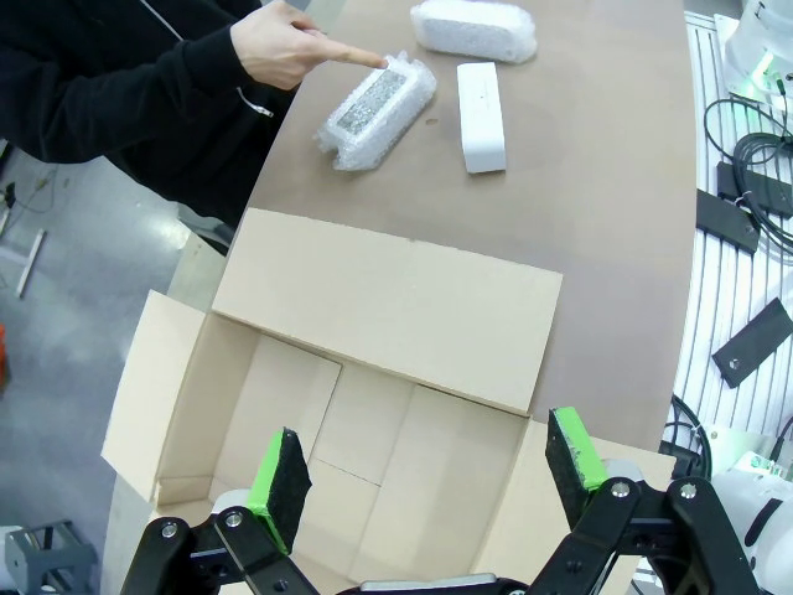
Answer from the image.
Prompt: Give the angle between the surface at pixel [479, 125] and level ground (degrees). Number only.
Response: 3

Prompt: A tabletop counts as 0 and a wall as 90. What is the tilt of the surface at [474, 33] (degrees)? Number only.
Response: 87

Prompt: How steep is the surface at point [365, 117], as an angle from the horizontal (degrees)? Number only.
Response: 1

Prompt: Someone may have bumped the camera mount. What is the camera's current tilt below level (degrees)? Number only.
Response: 68

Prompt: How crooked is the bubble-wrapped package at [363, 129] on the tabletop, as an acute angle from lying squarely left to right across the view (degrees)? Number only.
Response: 47

